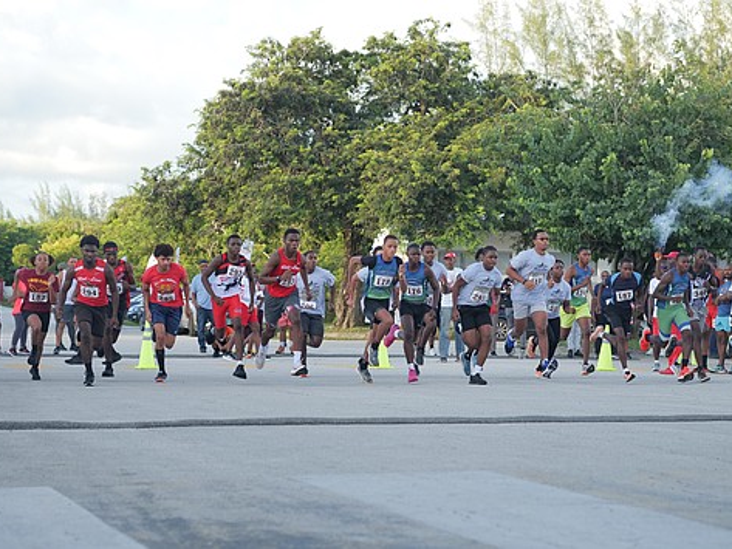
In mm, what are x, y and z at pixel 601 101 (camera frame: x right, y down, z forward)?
(6255, -4610, 38498)

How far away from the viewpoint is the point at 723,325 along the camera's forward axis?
2433 cm

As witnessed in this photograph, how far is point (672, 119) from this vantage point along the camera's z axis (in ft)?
123

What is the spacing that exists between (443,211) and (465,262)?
9.69m

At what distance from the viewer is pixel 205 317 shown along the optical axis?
2869 cm

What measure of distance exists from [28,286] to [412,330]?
5.03m

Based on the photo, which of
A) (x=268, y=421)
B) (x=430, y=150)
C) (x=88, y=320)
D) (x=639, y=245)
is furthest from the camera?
(x=430, y=150)

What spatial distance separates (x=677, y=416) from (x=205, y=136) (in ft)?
127

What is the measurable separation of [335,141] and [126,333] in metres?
10.4

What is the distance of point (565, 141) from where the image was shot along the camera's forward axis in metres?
37.8

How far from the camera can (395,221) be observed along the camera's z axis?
149 feet

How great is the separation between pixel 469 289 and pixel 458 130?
29.1m

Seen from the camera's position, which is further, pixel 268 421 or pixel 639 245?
pixel 639 245

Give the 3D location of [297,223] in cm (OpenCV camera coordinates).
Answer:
(-229, -172, 4897)

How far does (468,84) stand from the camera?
163 feet

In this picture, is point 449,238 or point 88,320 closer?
point 88,320

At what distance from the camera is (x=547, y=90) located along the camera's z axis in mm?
48379

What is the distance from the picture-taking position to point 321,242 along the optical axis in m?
53.0

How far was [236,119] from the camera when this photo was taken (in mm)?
48700

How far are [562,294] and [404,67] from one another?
28.8m

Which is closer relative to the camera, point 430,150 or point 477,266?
point 477,266

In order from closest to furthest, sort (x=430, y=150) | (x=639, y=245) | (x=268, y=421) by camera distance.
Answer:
(x=268, y=421)
(x=639, y=245)
(x=430, y=150)

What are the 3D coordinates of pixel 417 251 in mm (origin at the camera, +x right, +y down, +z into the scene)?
(676, -307, 19209)
